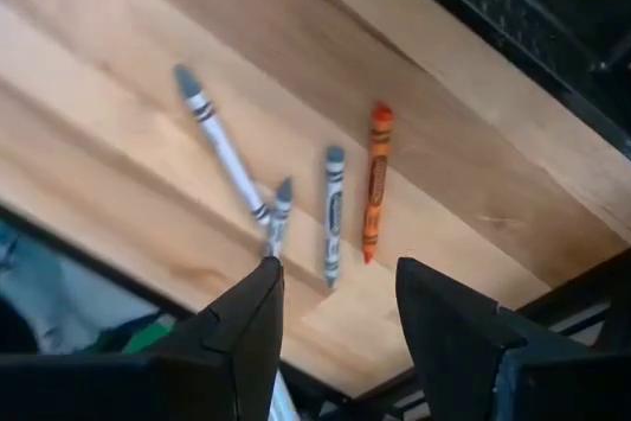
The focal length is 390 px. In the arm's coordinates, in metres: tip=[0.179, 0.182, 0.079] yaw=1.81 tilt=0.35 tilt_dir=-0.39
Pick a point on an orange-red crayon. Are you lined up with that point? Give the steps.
Orange-red crayon: pixel (381, 117)
Spot straight below the gripper: (371, 138)
Gap right in the image: about 0.004 m
Gap up in the image: about 0.010 m
Image right, in the arm's axes = (cos(yaw), sin(yaw)) = (cos(1.81), sin(1.81)) = (-0.237, 0.972)
Image up, in the arm's axes = (-sin(yaw), cos(yaw)) = (-0.972, -0.237)
Move = gap right * image right + gap up * image up = 0.004 * (-0.237, 0.972) + 0.010 * (-0.972, -0.237) = (-0.011, 0.002) m
Goal = tip + move = (0.179, 0.182) + (-0.011, 0.002) = (0.168, 0.184) m
Distance to move = sqrt((-0.011)^2 + 0.002^2) = 0.011 m
Lined up (within 0.02 m)? 0.011 < 0.02, so yes
